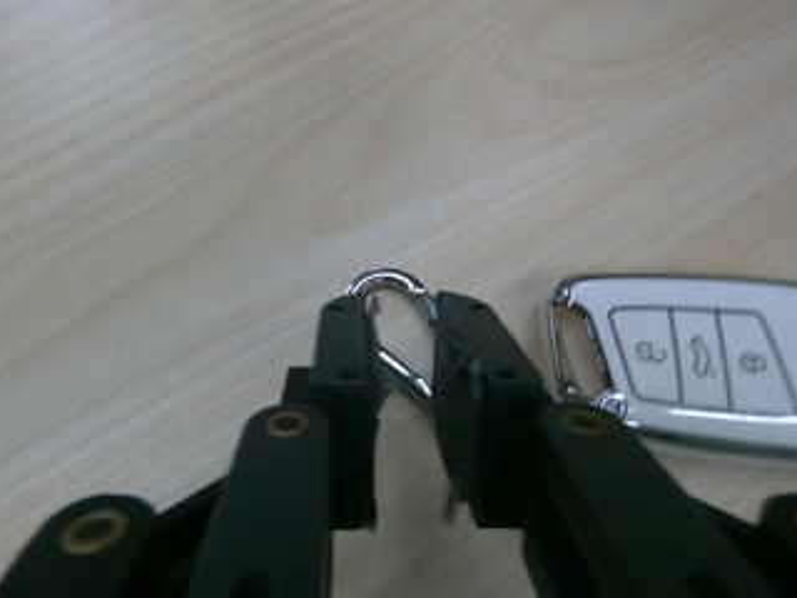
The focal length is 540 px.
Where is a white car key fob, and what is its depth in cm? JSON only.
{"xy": [716, 357], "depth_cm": 11.2}
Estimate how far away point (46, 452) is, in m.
0.120
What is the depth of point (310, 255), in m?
0.136
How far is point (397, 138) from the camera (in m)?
0.148
